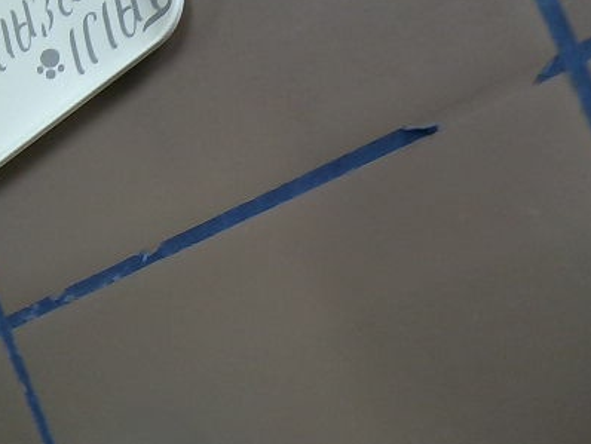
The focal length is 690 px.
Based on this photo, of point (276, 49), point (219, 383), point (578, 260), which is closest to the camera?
point (578, 260)

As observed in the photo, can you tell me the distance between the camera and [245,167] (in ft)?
1.334

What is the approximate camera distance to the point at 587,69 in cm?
34.2

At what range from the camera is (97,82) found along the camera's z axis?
16.82 inches

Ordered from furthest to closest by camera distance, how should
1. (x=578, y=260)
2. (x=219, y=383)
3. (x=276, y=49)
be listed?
(x=219, y=383) → (x=276, y=49) → (x=578, y=260)

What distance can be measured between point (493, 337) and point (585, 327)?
0.152 feet

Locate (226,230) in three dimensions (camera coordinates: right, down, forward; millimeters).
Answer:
(-42, 5, 414)

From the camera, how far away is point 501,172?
360 millimetres

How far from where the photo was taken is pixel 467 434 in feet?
1.243

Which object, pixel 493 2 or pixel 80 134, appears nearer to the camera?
pixel 493 2

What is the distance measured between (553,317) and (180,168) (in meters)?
0.229

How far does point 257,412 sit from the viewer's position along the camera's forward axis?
419 millimetres

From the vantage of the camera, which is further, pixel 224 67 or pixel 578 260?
pixel 224 67

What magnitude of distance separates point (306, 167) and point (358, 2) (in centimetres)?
9.5

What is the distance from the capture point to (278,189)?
0.401 meters

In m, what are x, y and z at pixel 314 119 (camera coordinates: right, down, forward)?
(0.011, -0.058, 0.390)

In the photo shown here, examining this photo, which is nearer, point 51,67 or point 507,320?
point 507,320

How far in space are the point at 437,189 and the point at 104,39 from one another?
22.5cm

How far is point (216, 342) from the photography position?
42.3 cm

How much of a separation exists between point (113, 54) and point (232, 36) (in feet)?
0.262

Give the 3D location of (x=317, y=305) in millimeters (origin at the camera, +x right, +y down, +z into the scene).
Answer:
(13, 48, 400)

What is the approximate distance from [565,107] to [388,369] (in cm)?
17.0

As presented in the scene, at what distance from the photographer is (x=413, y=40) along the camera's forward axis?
1.209ft
